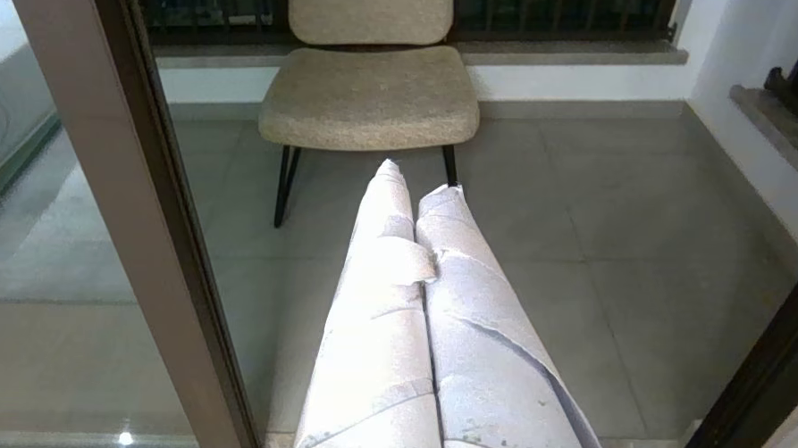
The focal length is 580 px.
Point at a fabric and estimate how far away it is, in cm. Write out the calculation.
Location: (351, 101)
Edge pixels: (263, 101), (476, 97)
Size in pixels = √((476 - 263)² + (101 - 97)²) = 213 px
True size ≈ 61.2 cm
Distance from the camera = focal length · true size / size in pixels = 580 · 61.2 / 213 = 166.6 cm
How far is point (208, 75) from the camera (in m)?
2.258
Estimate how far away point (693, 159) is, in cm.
202.7
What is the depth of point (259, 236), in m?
1.839
